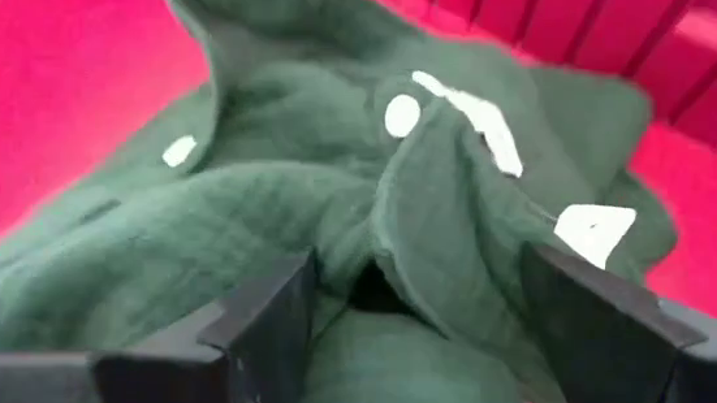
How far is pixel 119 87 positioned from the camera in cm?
25.8

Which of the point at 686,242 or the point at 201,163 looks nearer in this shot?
the point at 201,163

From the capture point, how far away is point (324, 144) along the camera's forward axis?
15.2 cm

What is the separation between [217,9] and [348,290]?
0.125 meters

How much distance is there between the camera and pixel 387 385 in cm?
8.7

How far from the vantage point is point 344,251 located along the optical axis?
0.107m

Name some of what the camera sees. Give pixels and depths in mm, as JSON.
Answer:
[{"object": "green garment", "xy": [350, 225], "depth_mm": 113}]

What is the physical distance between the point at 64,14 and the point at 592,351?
0.357 m

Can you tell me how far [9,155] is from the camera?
0.237 meters

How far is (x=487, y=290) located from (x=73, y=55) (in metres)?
0.294

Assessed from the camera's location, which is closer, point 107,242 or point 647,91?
point 107,242

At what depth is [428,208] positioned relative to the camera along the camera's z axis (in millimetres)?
106

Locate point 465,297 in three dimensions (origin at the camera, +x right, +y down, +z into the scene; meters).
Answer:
(0.027, 0.024, 0.104)

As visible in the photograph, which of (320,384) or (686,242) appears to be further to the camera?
(686,242)

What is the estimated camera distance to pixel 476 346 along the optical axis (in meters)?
0.101

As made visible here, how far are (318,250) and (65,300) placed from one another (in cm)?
6.0

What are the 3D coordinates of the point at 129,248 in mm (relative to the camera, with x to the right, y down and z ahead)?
(-56, 12, 105)

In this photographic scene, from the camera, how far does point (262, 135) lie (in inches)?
6.18
